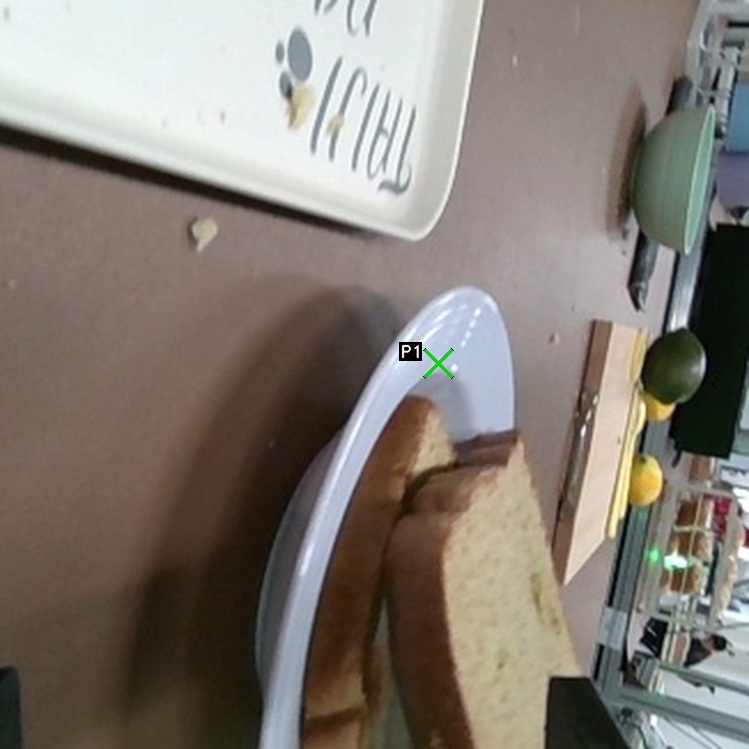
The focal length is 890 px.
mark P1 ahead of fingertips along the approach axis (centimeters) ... 15.0
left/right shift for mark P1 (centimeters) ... right: 4.4
